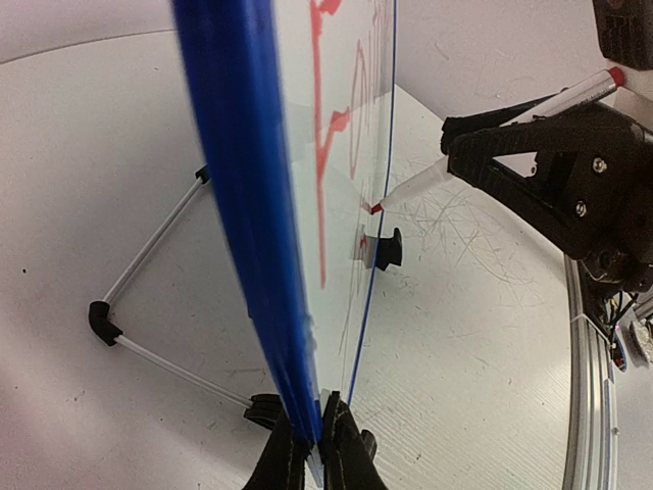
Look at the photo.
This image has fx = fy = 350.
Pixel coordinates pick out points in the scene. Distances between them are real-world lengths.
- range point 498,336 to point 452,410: 116 mm
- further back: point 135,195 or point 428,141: Point 428,141
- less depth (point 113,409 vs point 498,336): Point 113,409
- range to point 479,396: 247 mm
